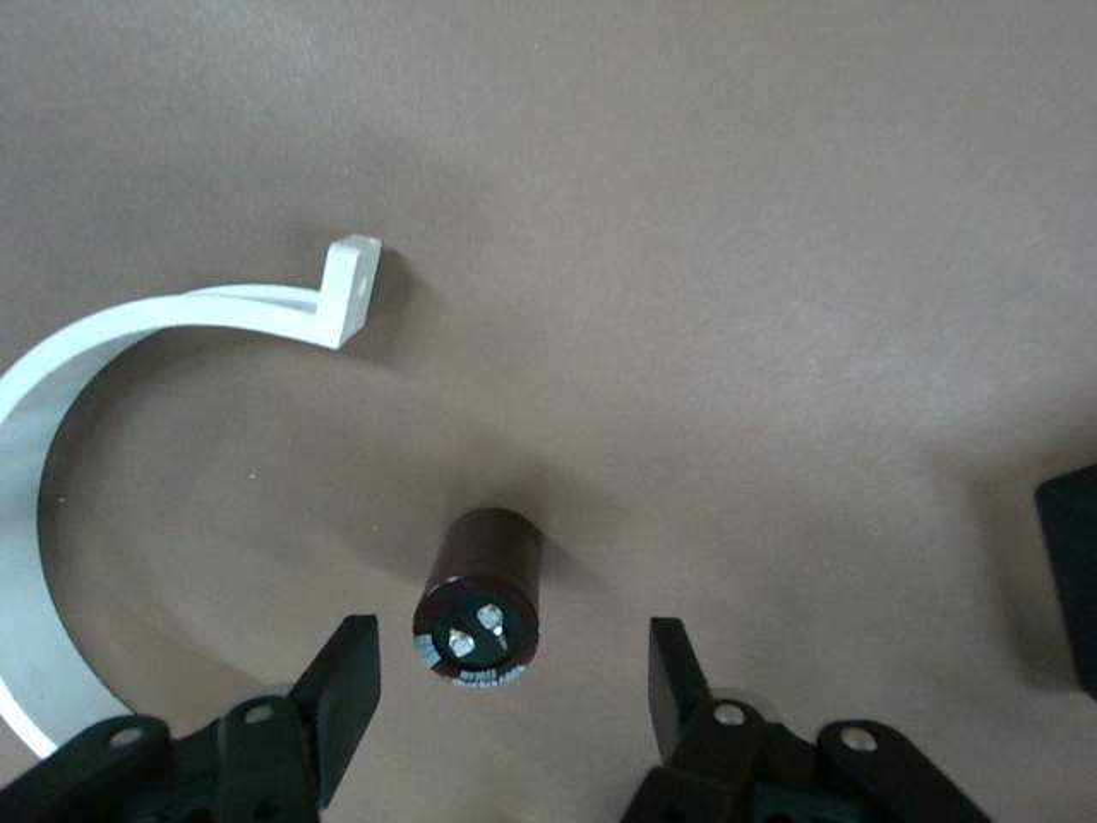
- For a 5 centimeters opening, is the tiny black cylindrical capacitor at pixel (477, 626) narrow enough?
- yes
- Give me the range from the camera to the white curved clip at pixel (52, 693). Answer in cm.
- Roughly 19.0 centimeters from the viewpoint.
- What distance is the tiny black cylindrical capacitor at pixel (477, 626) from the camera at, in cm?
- Its depth is about 14.3 centimeters.
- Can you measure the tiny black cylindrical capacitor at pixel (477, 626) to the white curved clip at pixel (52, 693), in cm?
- I'd say 14.1 centimeters.
